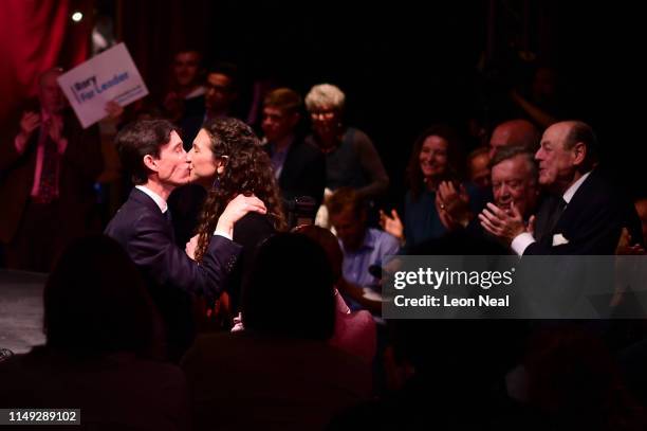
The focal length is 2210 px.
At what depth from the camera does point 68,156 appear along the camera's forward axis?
37.7 ft

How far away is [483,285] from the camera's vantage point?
622 centimetres

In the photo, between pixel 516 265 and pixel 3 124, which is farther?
pixel 3 124

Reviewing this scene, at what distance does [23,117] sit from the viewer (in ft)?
37.4

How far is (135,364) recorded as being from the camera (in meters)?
4.27

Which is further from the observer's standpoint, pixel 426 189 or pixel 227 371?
pixel 426 189

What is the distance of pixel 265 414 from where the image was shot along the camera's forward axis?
435cm

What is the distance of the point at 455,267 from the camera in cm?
421

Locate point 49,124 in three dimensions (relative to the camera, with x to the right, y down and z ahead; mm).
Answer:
(-1419, -470, 11430)

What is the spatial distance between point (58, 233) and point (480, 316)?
815 cm

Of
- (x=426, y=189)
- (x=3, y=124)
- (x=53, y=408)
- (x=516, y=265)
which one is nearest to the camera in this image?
(x=53, y=408)

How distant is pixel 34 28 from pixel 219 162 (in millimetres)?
5471

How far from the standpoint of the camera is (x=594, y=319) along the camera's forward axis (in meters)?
6.99

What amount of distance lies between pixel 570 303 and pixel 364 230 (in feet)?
8.39

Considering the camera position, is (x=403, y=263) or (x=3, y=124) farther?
(x=3, y=124)

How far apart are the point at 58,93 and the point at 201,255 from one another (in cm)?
473

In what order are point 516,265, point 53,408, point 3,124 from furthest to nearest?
1. point 3,124
2. point 516,265
3. point 53,408

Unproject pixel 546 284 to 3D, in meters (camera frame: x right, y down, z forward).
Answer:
(0.72, 0.22, 7.12)

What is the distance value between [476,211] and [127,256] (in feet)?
17.1

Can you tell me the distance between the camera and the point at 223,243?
6.15m

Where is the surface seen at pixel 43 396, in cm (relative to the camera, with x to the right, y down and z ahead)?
(-52, 34, 411)

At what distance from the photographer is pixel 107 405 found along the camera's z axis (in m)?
4.16

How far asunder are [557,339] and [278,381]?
22.6 inches
